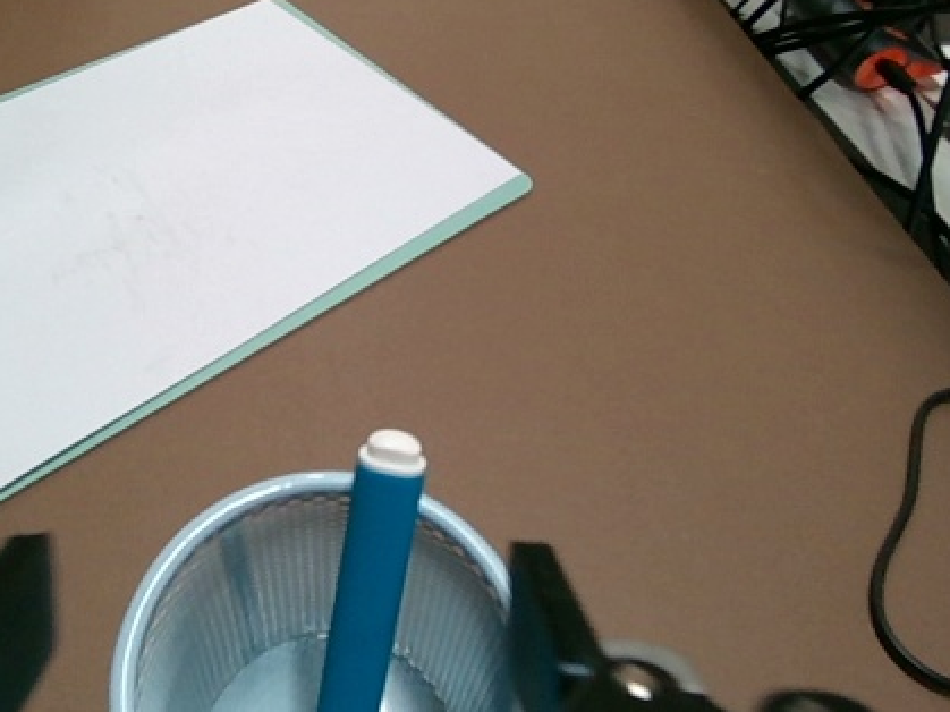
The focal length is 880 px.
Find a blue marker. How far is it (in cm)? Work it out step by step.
Location: (393, 463)
Opposite edges: (335, 607), (397, 617)
Apparent span = sqrt((397 - 335)^2 + (617 - 607)^2) = 63 px
Real span ≈ 1.4 cm
Depth = focal length * real span / apparent span = 880 * 1.4 / 63 = 19.6 cm
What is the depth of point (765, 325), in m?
0.380
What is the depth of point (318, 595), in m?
0.248
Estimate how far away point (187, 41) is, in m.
0.512
